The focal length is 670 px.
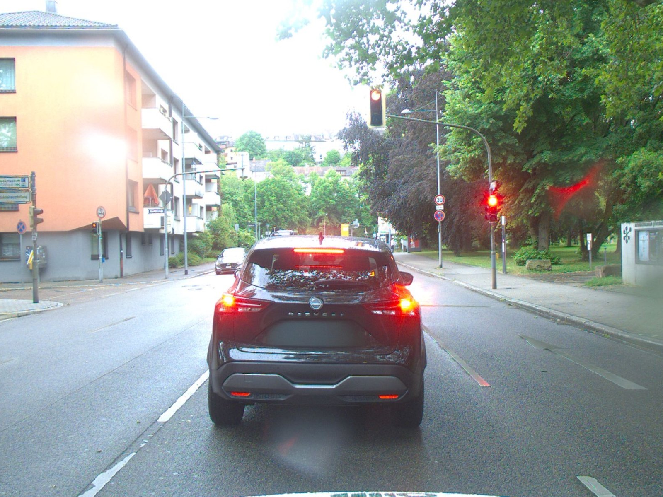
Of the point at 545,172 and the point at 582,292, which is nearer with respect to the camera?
the point at 582,292

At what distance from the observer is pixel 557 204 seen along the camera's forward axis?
110ft

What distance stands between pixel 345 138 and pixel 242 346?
59.8m

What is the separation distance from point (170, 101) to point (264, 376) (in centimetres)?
4529

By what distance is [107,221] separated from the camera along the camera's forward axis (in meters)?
33.8

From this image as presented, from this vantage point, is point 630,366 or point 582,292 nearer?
point 630,366

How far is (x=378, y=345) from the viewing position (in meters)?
5.18

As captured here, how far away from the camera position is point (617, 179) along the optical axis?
31079 millimetres

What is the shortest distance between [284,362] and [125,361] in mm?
4920

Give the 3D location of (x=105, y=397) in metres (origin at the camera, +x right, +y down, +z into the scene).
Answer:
(-2.33, 1.47, 6.98)

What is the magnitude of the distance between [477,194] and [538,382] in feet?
149

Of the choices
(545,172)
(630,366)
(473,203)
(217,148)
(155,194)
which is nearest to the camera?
(630,366)

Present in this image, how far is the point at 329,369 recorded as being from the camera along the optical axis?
16.6ft

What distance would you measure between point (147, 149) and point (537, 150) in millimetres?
24545

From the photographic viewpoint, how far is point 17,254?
34.3 metres

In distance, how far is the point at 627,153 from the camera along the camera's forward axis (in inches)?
1217

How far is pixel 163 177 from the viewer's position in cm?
3995

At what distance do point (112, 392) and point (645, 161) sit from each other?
2496 centimetres

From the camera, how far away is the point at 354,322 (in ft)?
16.8

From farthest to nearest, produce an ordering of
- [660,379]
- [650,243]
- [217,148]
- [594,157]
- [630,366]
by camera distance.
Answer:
[217,148] > [594,157] > [650,243] > [630,366] > [660,379]

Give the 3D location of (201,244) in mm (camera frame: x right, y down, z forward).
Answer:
(-10340, -300, 53550)

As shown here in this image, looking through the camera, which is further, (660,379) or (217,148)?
(217,148)

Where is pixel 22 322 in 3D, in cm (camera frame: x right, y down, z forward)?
(-736, 167, 1616)
